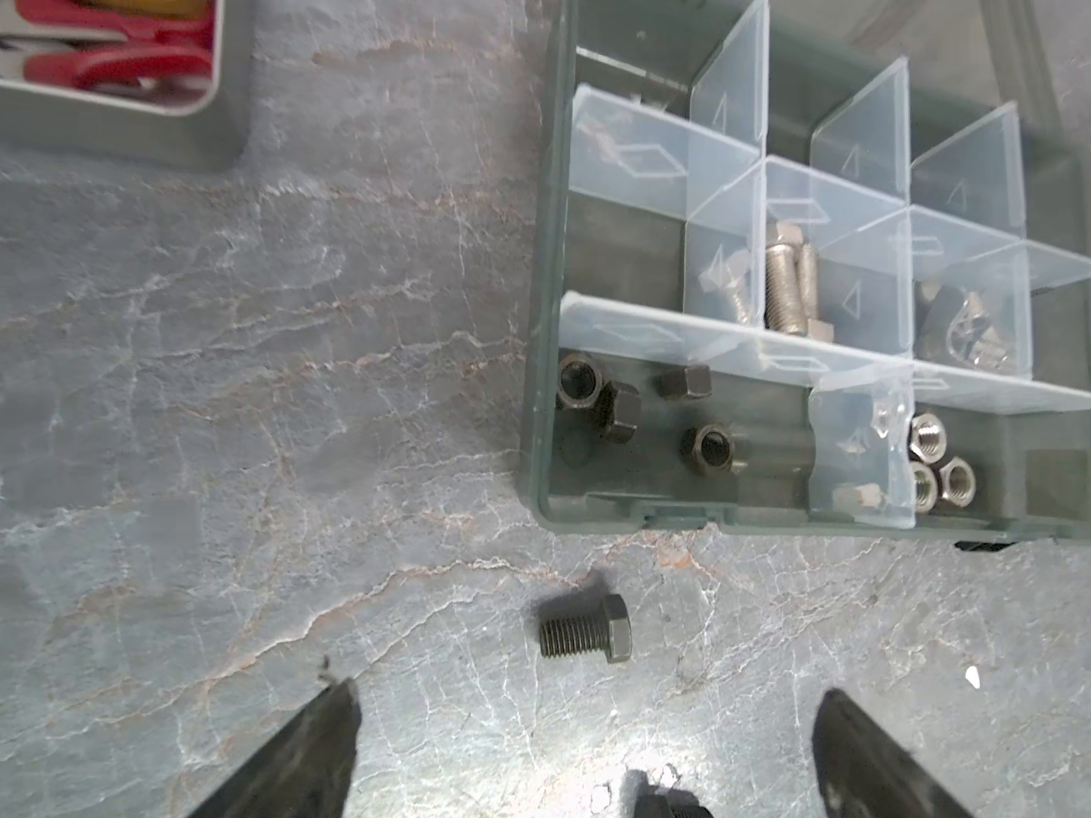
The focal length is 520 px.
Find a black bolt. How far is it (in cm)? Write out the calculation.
Pixel: (586, 632)
Opposite edges: (539, 628), (629, 628)
Span in pixels = 629 - 539 = 90 px
Real span ≈ 3.4 cm
Distance = focal length · real span / span in pixels = 520 · 3.4 / 90 = 19.6 cm
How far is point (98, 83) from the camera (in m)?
0.16
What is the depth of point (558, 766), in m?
0.20
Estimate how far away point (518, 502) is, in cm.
20.0
